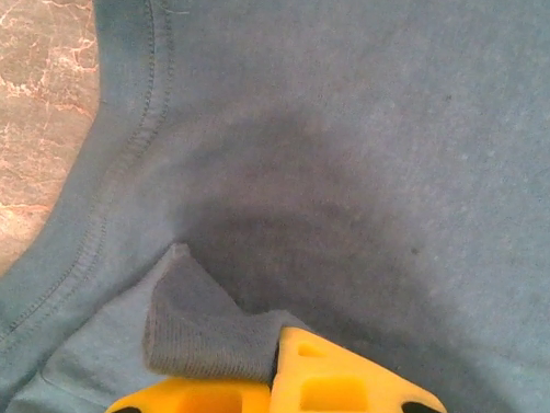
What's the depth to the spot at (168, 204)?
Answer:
The spot at (168, 204) sits about 17.0 cm away.
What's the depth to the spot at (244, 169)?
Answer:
The spot at (244, 169) sits about 16.7 cm away.
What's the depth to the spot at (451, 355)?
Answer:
The spot at (451, 355) sits about 18.4 cm away.
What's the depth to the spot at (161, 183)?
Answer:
The spot at (161, 183) sits about 16.8 cm away.
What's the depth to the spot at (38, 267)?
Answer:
The spot at (38, 267) sits about 17.6 cm away.
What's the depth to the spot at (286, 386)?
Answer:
The spot at (286, 386) sits about 7.0 cm away.
